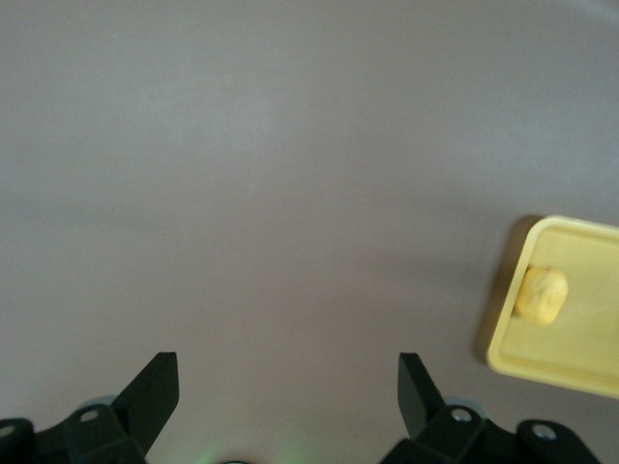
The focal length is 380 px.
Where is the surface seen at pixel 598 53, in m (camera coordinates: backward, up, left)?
(-0.510, 0.250, -0.391)

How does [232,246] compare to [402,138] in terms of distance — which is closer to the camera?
[402,138]

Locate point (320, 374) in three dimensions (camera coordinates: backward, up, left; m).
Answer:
(-0.645, -0.239, -0.014)

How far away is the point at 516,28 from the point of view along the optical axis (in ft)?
1.679

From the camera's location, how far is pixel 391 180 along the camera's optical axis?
0.569 m

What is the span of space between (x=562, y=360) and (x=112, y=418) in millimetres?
701

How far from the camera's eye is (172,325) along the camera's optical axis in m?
0.649

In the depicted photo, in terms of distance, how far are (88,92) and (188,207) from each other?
9.06 inches

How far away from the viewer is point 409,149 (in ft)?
1.828

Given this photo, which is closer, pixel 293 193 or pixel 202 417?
pixel 293 193

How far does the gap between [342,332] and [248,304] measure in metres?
0.165

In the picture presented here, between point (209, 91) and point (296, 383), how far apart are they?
1.638 ft

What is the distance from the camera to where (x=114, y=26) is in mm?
548

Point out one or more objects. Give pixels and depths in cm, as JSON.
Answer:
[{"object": "tray", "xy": [542, 368], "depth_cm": 60.4}]

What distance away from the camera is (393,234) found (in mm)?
586

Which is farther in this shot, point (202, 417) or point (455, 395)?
point (202, 417)

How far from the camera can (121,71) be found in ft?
1.844

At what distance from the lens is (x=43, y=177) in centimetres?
61.0
